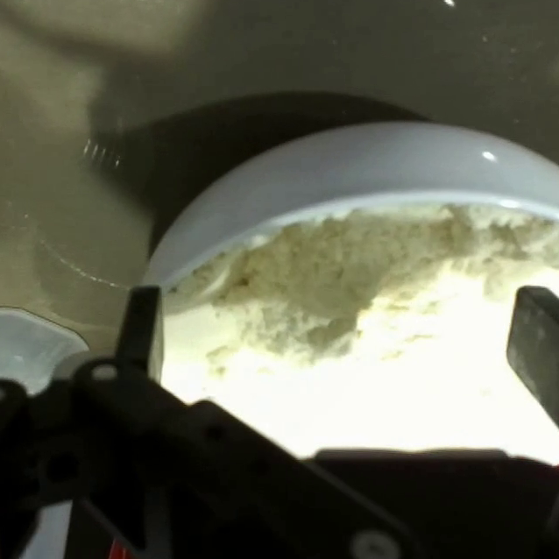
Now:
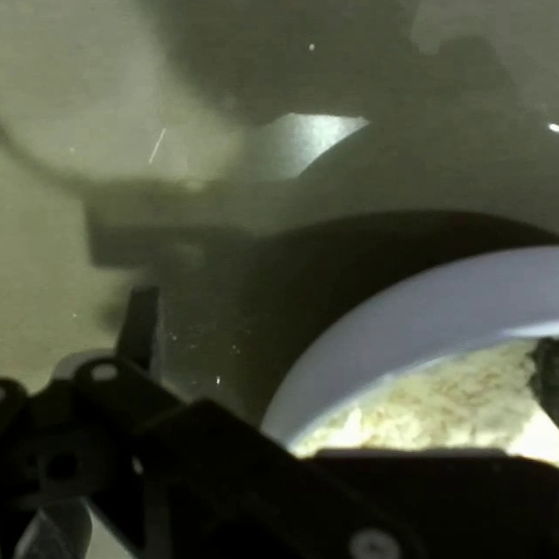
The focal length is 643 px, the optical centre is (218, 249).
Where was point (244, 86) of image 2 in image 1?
out of view
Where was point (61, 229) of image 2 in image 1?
out of view
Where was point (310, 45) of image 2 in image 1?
out of view
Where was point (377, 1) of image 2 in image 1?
out of view
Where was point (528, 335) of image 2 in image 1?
moved
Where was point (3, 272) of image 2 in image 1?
out of view
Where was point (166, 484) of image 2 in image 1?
on the gripper
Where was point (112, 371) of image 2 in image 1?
on the gripper
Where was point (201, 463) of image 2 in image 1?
on the gripper
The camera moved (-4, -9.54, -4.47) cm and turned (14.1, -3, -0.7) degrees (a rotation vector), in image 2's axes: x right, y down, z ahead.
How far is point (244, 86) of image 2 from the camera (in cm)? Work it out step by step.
In image 1: out of view, so can't triangulate
Depth by eye ≈ 17.9 cm
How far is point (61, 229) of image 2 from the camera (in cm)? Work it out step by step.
In image 1: out of view, so can't triangulate
Depth by eye ≈ 20.8 cm
